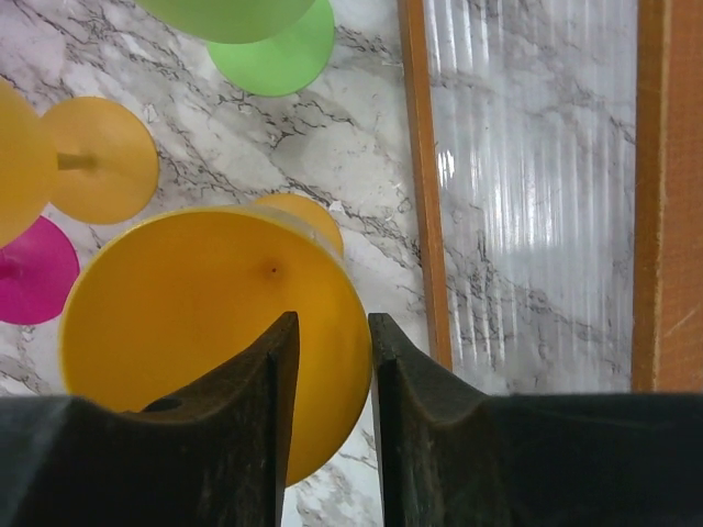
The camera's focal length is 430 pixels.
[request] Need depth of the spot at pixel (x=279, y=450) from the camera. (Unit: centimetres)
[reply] It's roughly 9.8 cm from the lens.
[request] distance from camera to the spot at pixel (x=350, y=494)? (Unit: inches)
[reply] Roughly 12.4 in from the viewpoint.
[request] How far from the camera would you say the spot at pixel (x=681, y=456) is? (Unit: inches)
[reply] 1.3 in from the camera.
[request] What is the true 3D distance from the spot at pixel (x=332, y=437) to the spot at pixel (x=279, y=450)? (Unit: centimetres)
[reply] Best guess: 3.2 cm.
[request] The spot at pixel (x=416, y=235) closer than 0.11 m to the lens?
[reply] Nope.
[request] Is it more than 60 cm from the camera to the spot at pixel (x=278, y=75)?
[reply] Nope.
